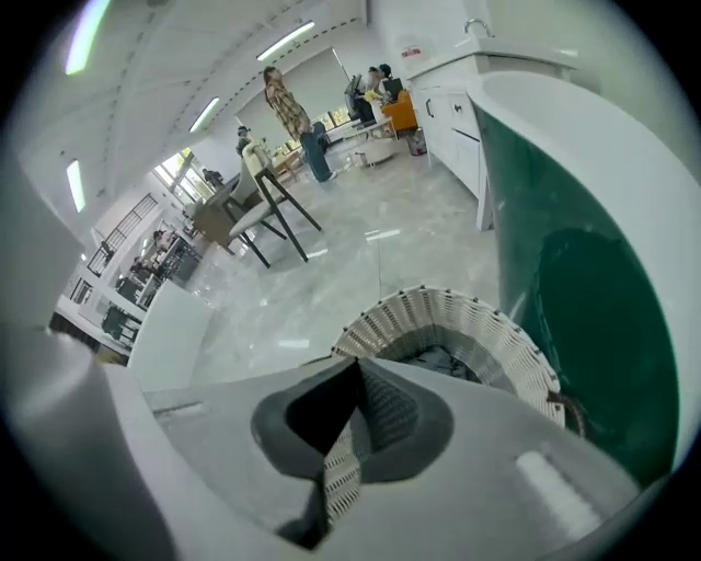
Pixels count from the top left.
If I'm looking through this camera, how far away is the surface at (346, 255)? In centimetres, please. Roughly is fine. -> 106 cm
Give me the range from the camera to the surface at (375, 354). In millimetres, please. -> 357 mm
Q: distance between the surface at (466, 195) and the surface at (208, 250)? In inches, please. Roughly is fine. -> 212 in
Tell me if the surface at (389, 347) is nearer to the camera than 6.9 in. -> no
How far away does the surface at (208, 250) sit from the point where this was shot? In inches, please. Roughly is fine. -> 142 in
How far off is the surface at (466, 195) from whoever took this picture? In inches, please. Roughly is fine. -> 36 in
